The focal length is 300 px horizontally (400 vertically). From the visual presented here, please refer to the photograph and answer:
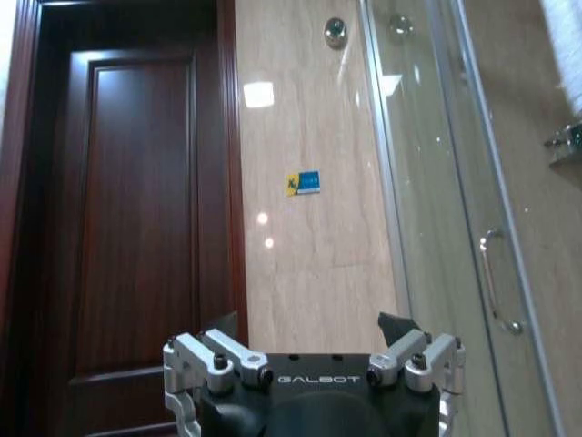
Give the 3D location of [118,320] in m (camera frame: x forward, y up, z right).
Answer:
(1.033, -0.259, -0.610)

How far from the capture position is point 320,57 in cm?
119.7

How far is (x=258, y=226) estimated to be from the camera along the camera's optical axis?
103.4 cm

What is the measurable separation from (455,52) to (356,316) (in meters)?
0.635

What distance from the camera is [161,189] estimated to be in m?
1.143

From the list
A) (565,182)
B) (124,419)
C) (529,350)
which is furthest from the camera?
(565,182)

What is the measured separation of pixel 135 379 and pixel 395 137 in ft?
3.589

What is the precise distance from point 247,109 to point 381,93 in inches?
20.11

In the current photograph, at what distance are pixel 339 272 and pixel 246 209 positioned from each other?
36.1 centimetres

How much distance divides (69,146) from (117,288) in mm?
481

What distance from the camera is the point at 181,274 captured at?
1076mm

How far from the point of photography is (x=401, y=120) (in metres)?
1.049

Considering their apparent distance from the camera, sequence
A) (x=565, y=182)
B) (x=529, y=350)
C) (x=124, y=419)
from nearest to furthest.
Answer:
(x=529, y=350), (x=124, y=419), (x=565, y=182)

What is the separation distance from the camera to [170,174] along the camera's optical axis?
1157mm

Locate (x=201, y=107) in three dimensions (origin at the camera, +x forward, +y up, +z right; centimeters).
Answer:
(122.1, 35.2, -37.8)

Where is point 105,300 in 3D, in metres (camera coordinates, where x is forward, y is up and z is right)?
(1.045, -0.209, -0.662)

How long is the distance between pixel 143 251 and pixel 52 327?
0.342 meters

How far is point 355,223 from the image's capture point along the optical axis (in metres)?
1.066

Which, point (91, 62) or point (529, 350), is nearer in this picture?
point (529, 350)

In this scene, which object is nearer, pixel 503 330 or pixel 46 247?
pixel 503 330

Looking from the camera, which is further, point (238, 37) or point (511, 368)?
point (238, 37)

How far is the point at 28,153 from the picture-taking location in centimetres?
105.5

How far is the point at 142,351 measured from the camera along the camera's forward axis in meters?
1.014
